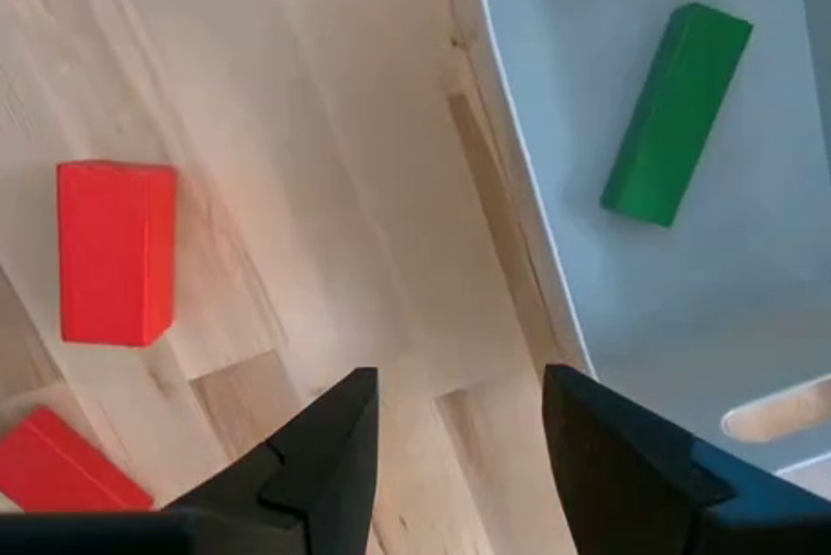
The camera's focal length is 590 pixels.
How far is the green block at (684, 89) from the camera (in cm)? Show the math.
Actual span ≈ 7.7 cm
Opposite edges: (633, 218), (716, 10)
Span in the image = √((716 − 633)² + (218 − 10)²) = 224 px
Distance from the camera = focal length × actual span ÷ span in the image = 590 × 7.7 ÷ 224 = 20.3 cm
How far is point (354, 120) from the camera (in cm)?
21.9
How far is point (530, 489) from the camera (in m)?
0.264
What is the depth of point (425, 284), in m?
0.236
